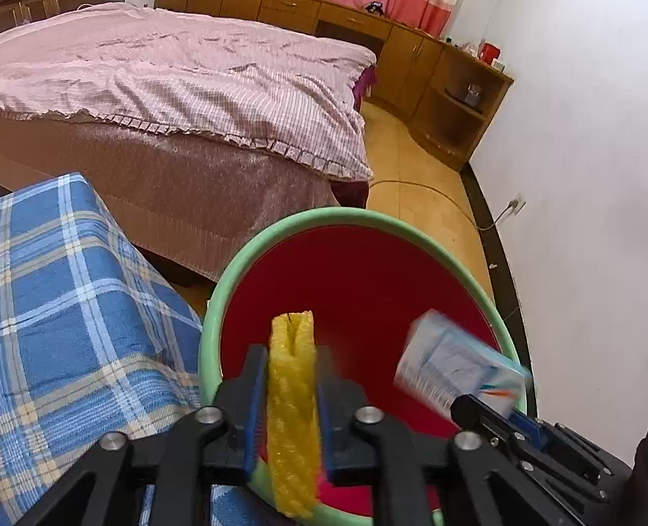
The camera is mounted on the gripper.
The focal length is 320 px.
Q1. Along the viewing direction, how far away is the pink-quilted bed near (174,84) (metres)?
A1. 0.549 metres

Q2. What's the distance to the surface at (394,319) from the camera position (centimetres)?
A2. 33.1 centimetres

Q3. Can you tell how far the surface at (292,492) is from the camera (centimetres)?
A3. 9.8 centimetres

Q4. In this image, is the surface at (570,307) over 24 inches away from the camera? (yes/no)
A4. Yes

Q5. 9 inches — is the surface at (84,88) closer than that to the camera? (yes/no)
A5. No

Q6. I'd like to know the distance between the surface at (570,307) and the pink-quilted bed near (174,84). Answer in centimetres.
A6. 127.0 centimetres

